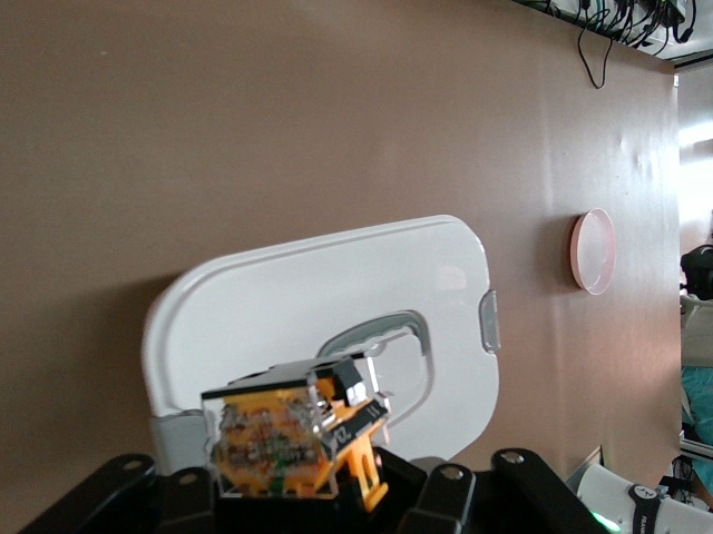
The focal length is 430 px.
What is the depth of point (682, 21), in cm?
113.2
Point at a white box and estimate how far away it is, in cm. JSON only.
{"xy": [312, 295], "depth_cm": 32.3}
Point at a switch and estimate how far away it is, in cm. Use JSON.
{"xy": [283, 436], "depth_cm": 10.3}
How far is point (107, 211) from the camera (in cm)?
36.8
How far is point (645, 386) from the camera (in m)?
1.16
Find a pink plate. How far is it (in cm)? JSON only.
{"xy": [593, 250], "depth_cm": 92.2}
